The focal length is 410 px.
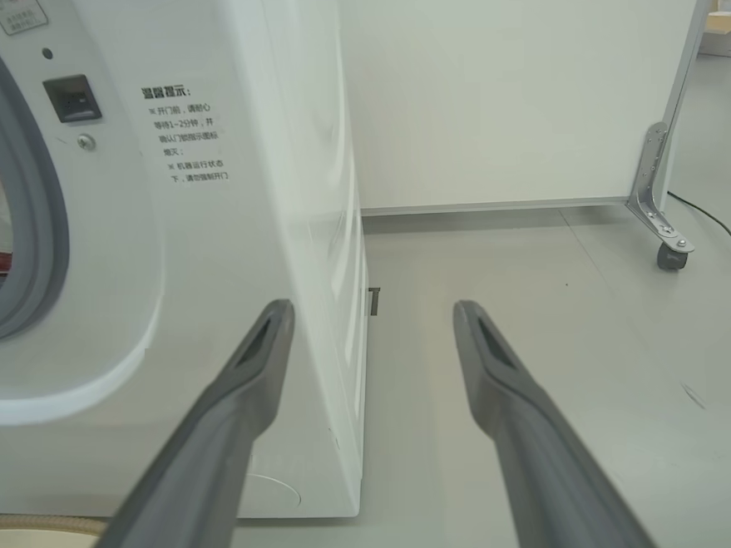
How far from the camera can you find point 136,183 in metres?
0.206

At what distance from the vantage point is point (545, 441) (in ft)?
0.221

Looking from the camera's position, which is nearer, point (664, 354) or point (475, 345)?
point (475, 345)

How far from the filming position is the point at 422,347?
0.634m

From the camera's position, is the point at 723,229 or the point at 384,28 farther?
the point at 723,229

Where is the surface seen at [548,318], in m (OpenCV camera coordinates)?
(0.294, 0.072, 0.664)

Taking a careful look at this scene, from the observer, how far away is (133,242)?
0.751 ft

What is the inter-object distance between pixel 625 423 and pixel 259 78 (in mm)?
567

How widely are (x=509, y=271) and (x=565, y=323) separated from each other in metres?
0.147

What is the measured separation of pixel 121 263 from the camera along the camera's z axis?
0.783ft

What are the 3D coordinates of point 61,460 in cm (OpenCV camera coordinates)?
(-26.6, 16.4, 34.7)

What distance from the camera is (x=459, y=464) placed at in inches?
18.88

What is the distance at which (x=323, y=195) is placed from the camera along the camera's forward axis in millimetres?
317

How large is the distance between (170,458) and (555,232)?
91.8cm

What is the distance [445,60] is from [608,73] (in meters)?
0.268

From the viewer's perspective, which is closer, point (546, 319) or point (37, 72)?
point (37, 72)

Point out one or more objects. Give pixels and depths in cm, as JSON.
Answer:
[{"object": "caster", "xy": [671, 257], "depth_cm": 71.3}, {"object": "grey gasket", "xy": [41, 225], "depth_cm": 22.0}, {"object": "white partition panel", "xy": [516, 92], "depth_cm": 69.7}]

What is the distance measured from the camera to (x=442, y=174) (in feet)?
2.630
